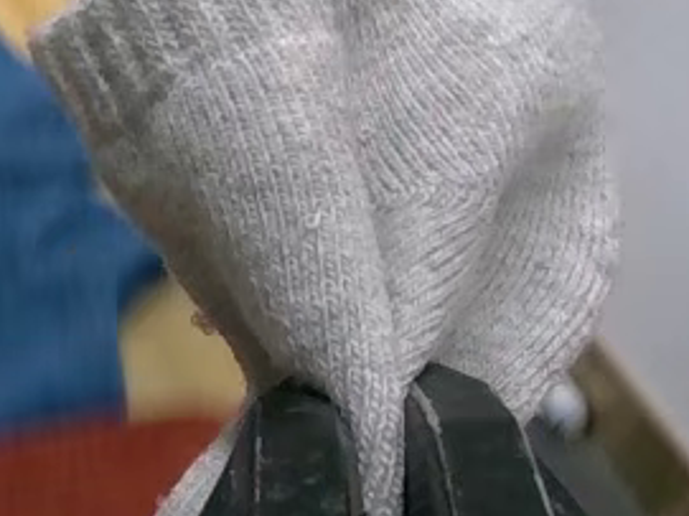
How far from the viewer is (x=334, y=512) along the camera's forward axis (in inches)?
2.79

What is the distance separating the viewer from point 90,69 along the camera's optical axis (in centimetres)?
9.5

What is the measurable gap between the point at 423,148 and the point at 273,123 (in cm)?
1.8

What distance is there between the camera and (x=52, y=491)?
22.1cm

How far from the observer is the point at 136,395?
0.26 metres

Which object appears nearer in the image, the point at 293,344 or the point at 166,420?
the point at 293,344

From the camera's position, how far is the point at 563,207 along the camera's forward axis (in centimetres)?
11.4

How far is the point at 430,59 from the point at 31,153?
23.2cm

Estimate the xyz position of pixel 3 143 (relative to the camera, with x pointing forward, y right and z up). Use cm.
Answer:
(30.7, -10.8, 3.6)

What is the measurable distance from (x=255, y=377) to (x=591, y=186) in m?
0.05

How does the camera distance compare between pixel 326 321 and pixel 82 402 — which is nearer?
pixel 326 321

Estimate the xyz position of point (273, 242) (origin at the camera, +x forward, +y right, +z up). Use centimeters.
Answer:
(8.8, -0.6, 0.1)

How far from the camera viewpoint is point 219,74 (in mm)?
91

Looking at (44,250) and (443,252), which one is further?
(44,250)

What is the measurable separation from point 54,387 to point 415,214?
0.559 ft

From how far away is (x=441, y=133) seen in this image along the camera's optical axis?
102 millimetres

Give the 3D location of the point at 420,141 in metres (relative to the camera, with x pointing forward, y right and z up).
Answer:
(0.101, 0.008, 0.012)

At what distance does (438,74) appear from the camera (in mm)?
104

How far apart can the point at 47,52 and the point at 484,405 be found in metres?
0.06

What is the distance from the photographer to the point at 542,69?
4.26 inches

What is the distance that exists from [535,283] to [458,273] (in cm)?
1.4
